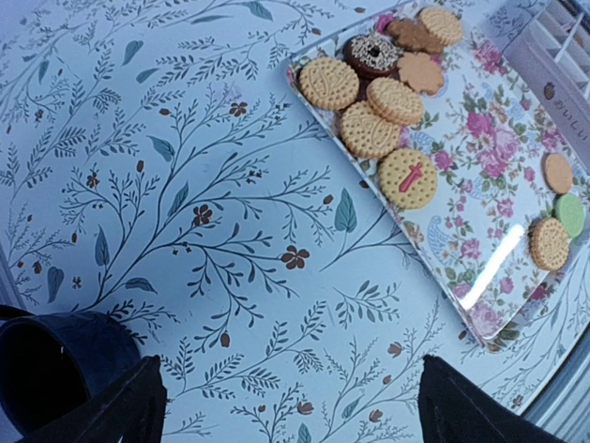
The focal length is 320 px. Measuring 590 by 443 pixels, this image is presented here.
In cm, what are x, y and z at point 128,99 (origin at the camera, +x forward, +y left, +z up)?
(24.4, 14.8, 10.8)

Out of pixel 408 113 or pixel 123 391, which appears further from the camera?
pixel 408 113

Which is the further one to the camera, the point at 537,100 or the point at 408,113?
the point at 537,100

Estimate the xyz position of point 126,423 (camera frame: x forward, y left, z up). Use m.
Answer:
(0.066, 0.045, -0.055)

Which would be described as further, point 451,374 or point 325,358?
point 325,358

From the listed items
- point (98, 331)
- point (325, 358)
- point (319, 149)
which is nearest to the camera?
point (98, 331)

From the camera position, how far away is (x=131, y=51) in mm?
252

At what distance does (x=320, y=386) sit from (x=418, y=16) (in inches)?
13.51

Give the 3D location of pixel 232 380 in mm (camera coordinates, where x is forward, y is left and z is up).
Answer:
(215, 46, -119)

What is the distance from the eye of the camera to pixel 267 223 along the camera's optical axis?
23.3 centimetres

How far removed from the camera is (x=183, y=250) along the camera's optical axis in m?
0.23

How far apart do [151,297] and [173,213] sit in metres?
0.07

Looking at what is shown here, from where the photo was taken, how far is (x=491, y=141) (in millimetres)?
246

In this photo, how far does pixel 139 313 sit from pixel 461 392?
224 millimetres

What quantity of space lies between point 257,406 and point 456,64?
1.142ft

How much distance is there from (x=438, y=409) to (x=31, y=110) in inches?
15.59

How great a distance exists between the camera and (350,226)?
0.23m

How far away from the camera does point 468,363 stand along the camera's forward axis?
0.22 m

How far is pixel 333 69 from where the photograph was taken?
0.780ft

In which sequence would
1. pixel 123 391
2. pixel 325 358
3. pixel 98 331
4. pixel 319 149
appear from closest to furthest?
pixel 123 391 → pixel 98 331 → pixel 325 358 → pixel 319 149

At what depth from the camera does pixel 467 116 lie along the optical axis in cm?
24.9

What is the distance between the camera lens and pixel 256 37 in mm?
256

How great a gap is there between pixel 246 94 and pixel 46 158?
0.20 m
